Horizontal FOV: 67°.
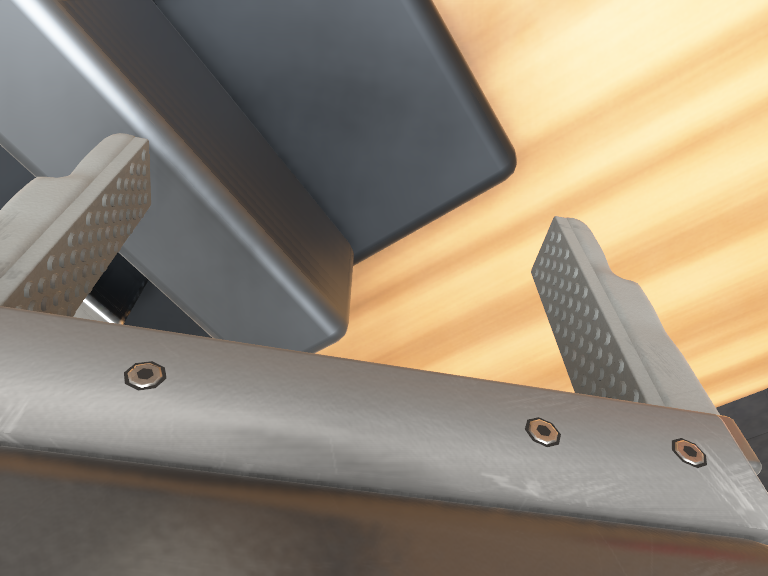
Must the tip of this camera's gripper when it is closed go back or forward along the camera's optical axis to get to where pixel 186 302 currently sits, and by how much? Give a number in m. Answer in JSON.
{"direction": "forward", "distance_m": 0.053}

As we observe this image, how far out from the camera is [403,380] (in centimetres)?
7.8

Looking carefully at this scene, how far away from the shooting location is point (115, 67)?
0.171m

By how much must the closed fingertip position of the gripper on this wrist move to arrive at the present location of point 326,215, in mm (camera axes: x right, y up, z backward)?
(-18, 11, -101)

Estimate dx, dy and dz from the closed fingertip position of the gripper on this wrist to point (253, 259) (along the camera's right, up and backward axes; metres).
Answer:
(-0.038, -0.012, -0.042)

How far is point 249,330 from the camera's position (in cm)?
22.3

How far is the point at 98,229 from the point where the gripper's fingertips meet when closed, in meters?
0.066

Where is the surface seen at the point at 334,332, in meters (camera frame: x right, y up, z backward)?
(-0.019, -0.017, -0.225)

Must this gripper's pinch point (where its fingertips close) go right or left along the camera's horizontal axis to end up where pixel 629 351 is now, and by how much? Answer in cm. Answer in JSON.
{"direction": "right", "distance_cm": 5.8}

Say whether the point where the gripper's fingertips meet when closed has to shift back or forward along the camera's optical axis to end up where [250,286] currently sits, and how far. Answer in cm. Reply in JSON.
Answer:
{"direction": "forward", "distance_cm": 4.9}

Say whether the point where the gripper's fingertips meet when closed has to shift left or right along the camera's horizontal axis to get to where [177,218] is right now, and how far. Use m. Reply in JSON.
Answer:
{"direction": "left", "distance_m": 0.061}

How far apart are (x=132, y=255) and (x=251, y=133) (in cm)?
6.8

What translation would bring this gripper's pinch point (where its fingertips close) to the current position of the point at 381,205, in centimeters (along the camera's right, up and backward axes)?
(0.7, 1.6, -10.5)

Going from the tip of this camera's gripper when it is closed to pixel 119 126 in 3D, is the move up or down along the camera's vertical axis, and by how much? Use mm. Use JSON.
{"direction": "up", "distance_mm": 27}

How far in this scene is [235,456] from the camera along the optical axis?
63mm

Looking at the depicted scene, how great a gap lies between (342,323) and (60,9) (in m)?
0.135

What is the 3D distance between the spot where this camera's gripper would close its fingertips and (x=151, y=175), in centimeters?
7.1

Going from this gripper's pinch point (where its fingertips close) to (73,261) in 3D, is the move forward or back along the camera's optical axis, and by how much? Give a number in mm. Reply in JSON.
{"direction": "back", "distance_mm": 47}

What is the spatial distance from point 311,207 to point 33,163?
105 mm

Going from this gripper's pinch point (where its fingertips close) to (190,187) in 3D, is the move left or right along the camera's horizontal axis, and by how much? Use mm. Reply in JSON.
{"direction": "left", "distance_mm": 55}
